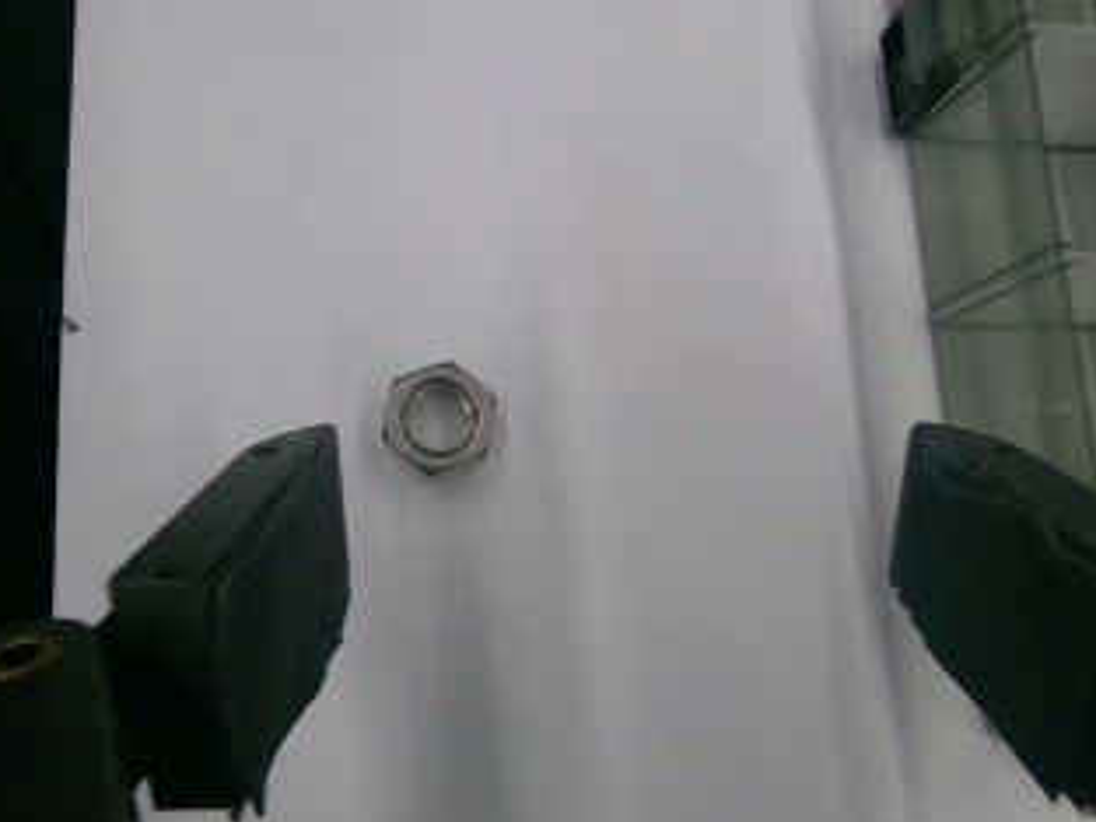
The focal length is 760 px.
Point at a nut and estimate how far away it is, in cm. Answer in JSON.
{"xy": [442, 386], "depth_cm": 15.4}
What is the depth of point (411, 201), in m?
0.17
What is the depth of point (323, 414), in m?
0.16
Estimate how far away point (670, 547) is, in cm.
16.3
